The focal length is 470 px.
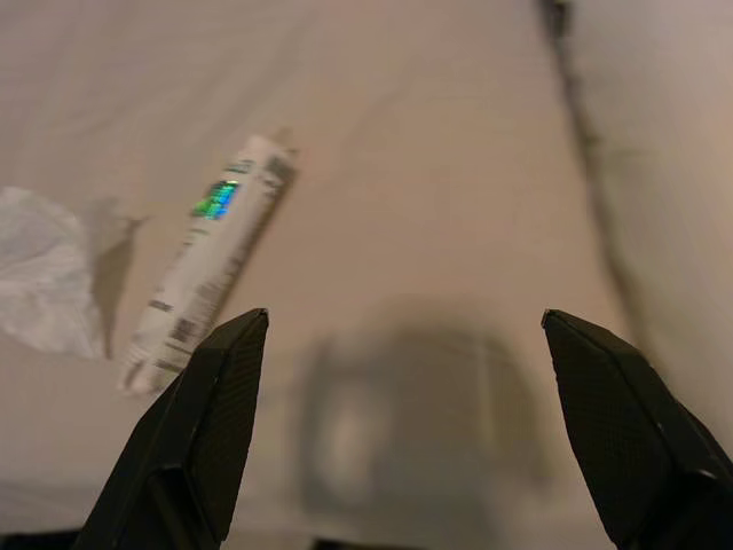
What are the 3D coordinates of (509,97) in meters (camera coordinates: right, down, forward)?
(0.075, -0.089, 0.239)

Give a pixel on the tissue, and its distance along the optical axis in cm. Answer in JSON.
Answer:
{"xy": [47, 268], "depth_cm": 21.8}

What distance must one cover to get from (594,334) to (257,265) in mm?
154

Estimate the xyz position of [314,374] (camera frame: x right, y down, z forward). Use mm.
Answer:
(-20, 41, 184)

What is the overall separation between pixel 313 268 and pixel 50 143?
7.65 inches

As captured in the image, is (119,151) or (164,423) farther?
(119,151)

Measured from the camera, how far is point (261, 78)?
0.28 m

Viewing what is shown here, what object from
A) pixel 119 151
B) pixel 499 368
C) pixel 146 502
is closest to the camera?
pixel 146 502

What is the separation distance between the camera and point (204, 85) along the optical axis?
286 millimetres

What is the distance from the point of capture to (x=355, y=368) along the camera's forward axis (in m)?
0.18

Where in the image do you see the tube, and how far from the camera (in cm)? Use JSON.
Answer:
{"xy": [213, 259], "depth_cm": 21.3}

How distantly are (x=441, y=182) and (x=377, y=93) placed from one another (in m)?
0.07

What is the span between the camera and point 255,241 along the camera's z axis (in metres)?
0.22

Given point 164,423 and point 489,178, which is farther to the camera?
point 489,178

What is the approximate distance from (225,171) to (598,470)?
0.643 feet

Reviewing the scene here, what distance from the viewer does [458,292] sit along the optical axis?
0.620 feet

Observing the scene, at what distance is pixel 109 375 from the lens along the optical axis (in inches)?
8.28

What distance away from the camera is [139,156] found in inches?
10.23

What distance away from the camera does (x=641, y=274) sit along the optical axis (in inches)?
6.81
